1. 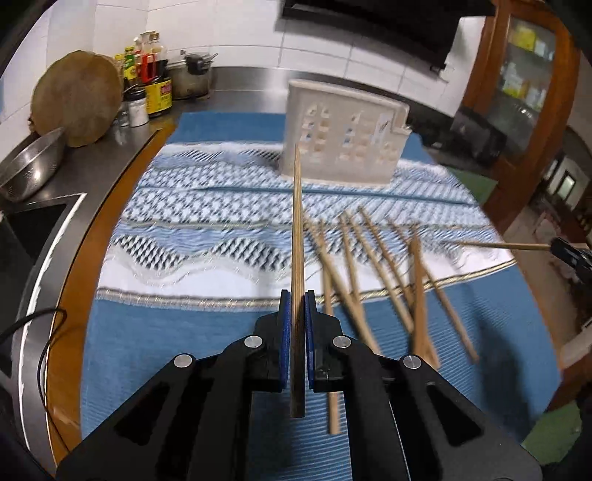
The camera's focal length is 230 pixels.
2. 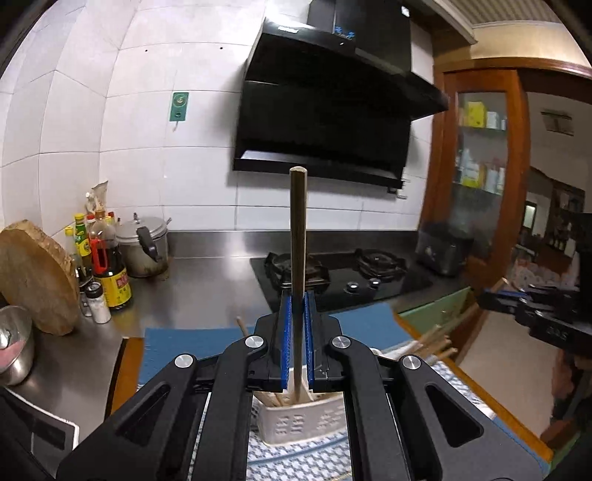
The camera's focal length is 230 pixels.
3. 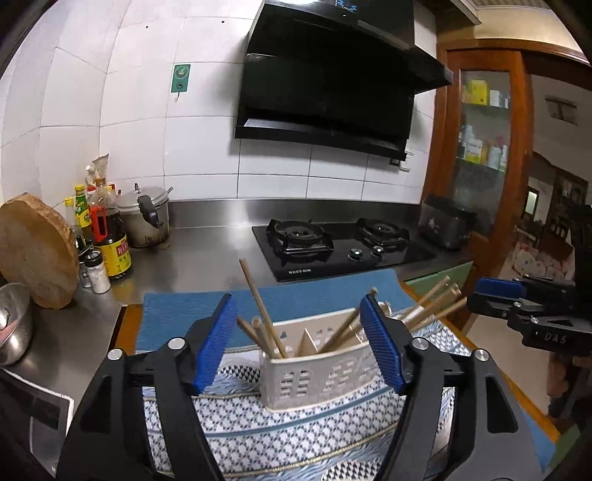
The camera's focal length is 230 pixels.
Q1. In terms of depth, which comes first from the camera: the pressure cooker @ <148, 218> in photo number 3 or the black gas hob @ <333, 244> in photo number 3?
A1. the pressure cooker

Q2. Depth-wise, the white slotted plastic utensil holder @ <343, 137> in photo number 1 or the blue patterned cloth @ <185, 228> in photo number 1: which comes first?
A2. the blue patterned cloth

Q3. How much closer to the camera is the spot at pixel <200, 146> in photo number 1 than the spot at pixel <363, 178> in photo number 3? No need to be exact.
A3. 31 in

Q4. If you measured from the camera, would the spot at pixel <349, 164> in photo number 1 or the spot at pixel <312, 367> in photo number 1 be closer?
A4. the spot at pixel <312, 367> in photo number 1

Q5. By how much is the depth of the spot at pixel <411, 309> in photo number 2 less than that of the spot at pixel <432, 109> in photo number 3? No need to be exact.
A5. 13 in

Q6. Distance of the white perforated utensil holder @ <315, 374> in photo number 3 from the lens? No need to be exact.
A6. 10 in

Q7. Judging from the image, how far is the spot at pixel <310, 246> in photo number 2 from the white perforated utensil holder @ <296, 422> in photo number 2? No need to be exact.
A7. 36 in

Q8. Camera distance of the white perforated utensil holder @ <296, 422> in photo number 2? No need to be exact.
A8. 9 in

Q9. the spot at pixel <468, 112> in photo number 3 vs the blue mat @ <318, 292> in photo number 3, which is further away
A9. the spot at pixel <468, 112> in photo number 3

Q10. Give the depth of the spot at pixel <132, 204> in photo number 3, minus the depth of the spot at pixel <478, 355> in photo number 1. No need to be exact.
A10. 17 in

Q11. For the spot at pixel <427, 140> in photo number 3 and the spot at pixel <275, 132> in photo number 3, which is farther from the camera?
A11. the spot at pixel <427, 140> in photo number 3

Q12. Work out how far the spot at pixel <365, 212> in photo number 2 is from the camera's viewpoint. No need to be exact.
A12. 48 in

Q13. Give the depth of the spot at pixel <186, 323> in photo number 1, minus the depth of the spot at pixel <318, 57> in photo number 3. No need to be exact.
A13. -22 in

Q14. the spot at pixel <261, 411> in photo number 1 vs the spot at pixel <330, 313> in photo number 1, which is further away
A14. the spot at pixel <330, 313> in photo number 1

